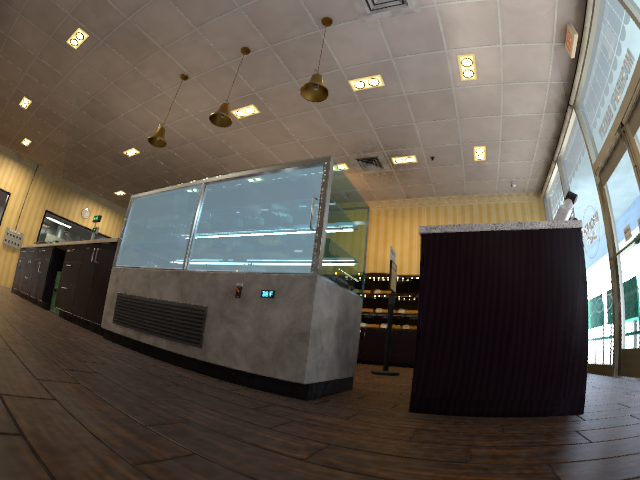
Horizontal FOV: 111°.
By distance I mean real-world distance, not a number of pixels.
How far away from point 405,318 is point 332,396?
418.6cm

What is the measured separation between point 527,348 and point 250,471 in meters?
1.25

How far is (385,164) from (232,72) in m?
2.91

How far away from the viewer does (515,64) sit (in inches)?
113.18

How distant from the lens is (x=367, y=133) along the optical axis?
465.4 cm

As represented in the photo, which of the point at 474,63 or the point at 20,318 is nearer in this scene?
the point at 20,318

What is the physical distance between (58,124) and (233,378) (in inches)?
244.11

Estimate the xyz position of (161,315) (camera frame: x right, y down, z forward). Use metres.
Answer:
(-1.067, 0.508, 2.016)

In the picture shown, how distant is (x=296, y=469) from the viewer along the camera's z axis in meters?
0.62

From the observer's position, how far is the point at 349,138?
190.33 inches

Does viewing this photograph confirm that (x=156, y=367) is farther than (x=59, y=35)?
No

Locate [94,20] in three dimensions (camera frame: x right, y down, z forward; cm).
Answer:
(-265.3, -258.3, 264.8)

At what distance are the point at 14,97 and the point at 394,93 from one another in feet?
21.23

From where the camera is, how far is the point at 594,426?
30.91 inches

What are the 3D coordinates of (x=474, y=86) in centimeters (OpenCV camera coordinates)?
(184.1, -182.9, 336.1)

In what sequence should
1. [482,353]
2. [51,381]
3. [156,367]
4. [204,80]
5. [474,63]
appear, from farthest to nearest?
[204,80] → [474,63] → [156,367] → [482,353] → [51,381]

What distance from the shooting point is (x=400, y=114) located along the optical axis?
4.13 metres

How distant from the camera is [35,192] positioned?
630.6 centimetres

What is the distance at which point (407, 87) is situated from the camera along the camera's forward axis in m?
3.62

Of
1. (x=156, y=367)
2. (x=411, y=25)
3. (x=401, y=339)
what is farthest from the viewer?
(x=401, y=339)

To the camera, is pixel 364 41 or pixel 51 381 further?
pixel 364 41

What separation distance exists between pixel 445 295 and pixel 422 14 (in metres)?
2.71

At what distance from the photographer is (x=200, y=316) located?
1.87 m
